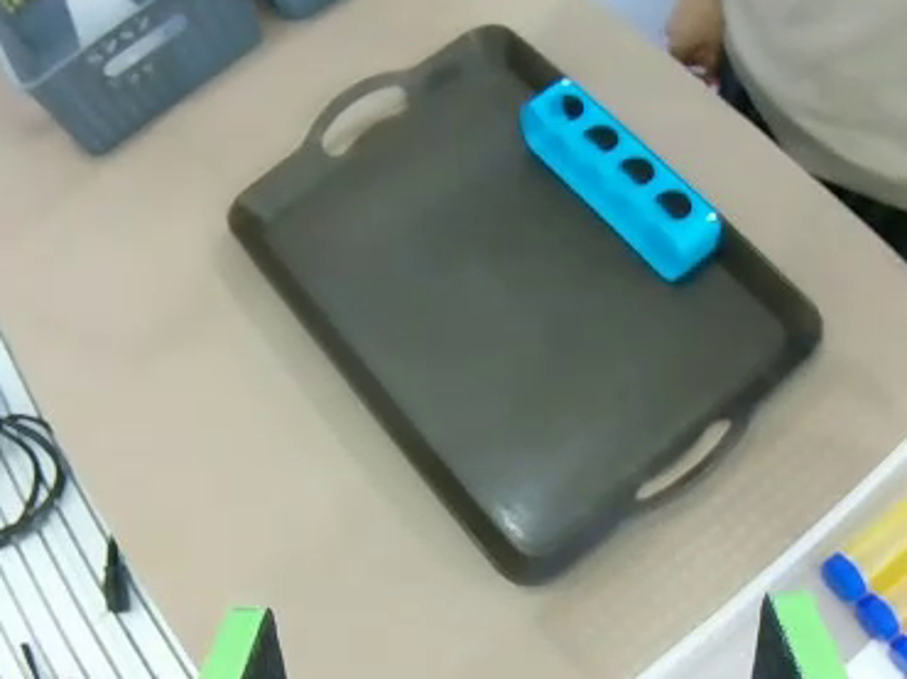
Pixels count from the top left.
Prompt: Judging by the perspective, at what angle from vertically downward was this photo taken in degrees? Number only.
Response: 24

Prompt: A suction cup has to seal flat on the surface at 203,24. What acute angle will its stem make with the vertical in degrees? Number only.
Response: 86

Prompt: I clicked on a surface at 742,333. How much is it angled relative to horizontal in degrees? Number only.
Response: 0

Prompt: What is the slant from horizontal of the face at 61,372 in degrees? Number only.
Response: 0

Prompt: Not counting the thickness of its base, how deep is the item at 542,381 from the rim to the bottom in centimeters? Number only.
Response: 2.3

